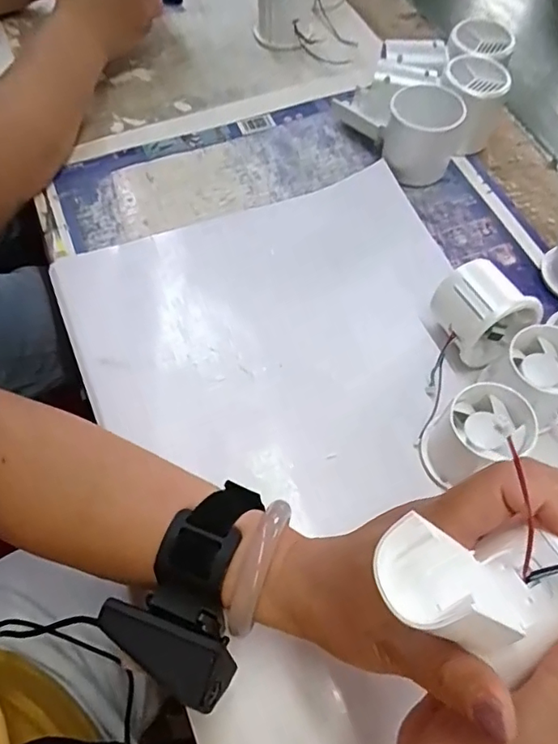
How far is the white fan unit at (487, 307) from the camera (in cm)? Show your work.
Edge pixels: (461, 361), (535, 298)
True size ≈ 6.7 cm
Size in pixels = sqrt((535 - 461)^2 + (361 - 298)^2) = 97 px
Focal length ≈ 530 px
Depth = focal length * true size / size in pixels = 530 * 6.7 / 97 = 36.6 cm
